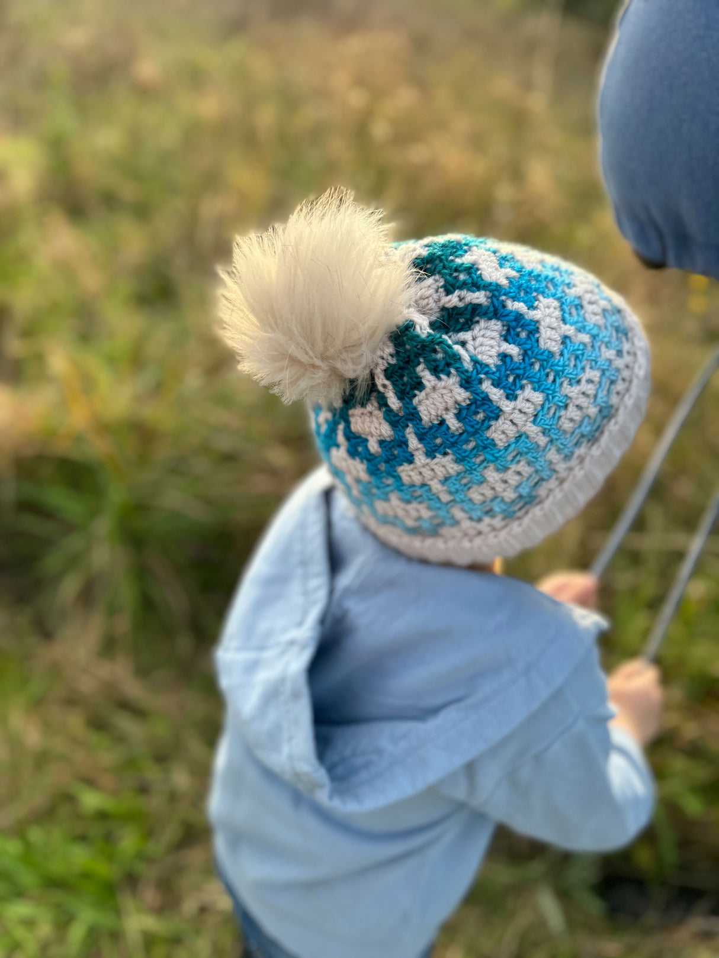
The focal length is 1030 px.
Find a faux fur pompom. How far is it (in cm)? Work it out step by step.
Pixel: (314, 298)
Edges: (266, 384), (364, 208)
Size in the image = √((364 - 266)² + (384 - 208)²) = 201 px
Actual size ≈ 12.1 cm
Depth = focal length × actual size / size in the image = 1030 × 12.1 / 201 = 62.0 cm
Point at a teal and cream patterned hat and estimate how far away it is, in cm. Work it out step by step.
Pixel: (440, 374)
Edges: (236, 260), (610, 470)
Size in the image = √((610 - 236)² + (470 - 260)²) = 429 px
Actual size ≈ 26.7 cm
Depth = focal length × actual size / size in the image = 1030 × 26.7 / 429 = 64.1 cm
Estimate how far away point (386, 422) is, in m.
0.647
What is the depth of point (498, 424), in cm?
64.0
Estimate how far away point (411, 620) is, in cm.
75.0
